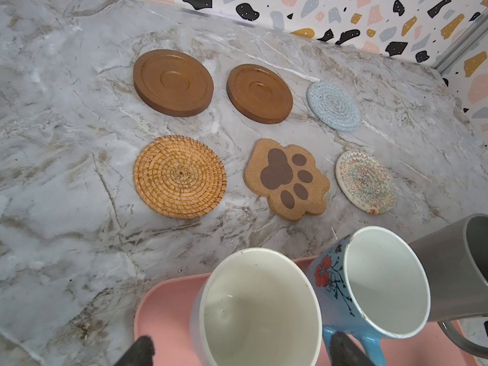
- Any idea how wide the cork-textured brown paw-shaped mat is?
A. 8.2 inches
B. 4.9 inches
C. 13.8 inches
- B.
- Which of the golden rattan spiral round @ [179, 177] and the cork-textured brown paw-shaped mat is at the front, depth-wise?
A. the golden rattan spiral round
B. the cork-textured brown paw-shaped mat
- A.
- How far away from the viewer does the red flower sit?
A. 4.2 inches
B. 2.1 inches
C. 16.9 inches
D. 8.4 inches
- D.
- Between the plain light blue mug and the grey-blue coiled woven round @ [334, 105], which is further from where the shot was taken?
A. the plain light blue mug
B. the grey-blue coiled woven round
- B.
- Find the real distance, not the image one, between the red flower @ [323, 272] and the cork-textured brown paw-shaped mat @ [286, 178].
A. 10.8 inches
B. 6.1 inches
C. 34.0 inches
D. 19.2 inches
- B.
